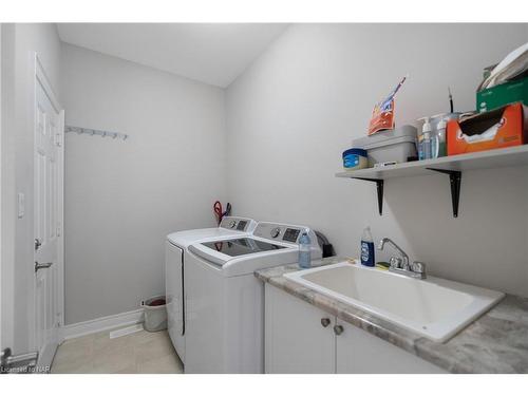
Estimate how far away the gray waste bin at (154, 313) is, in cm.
235.4
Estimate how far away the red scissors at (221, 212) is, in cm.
296.3
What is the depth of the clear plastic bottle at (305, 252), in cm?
133.9
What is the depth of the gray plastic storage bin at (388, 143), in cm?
110.0
